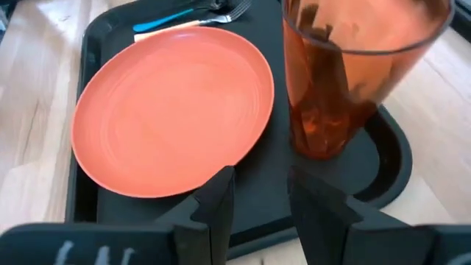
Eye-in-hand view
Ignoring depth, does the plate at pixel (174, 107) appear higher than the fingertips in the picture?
Yes.
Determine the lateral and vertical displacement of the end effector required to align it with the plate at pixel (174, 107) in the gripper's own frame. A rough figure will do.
To center the plate at pixel (174, 107) on the tool axis, the gripper moves 9 cm left and 2 cm down.
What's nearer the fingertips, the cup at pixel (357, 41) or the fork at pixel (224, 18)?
The cup is nearest.
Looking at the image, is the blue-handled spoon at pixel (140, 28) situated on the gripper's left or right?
Left, I think.
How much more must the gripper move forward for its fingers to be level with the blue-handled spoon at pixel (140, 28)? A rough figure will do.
Approximately 36 cm.
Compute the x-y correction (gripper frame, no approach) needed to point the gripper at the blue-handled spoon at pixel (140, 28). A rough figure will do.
It's 18 cm left and 8 cm up in the gripper's frame.
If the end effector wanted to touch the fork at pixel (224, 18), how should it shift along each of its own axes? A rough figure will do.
The TCP reaches the fork at pixel (224, 18) after a tool-frame translation of 3 cm left, 10 cm up and 34 cm forward.
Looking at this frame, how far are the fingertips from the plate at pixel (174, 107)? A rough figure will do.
Around 22 cm to the plate at pixel (174, 107).
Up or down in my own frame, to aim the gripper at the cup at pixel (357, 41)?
For pointing at the cup at pixel (357, 41), the required vertical shift in the tool frame is up.
